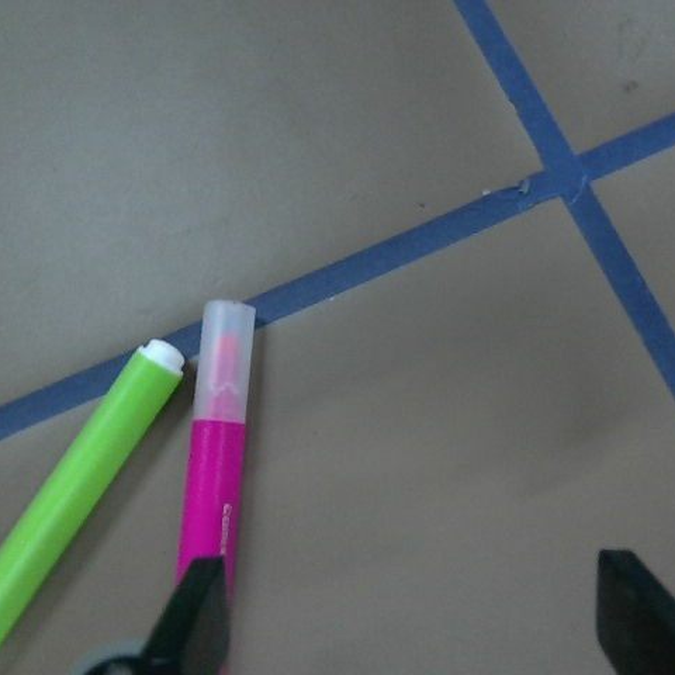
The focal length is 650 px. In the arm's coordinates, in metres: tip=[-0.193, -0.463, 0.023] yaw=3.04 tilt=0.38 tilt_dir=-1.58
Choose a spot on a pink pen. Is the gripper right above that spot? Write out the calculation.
Pink pen: pixel (227, 329)
Spot straight below the gripper: (406, 564)
Offset right in the picture ≈ -0.050 m
Offset up in the picture ≈ 0.067 m
Picture right, in the arm's axes = (cos(yaw), sin(yaw)) = (cos(3.04), sin(3.04)) = (-0.995, 0.101)
Picture up, in the arm's axes = (-sin(yaw), cos(yaw)) = (-0.101, -0.995)
Move = offset right × picture right + offset up × picture up = -0.050 × (-0.995, 0.101) + 0.067 × (-0.101, -0.995) = (0.043, -0.072) m
New position = tip + move = (-0.193, -0.463) + (0.043, -0.072) = (-0.150, -0.535) m
Length of the move = √(0.043² + (-0.072)²) = 0.084 m
Lined up (within 0.02 m)? 0.084 ≥ 0.02, so no
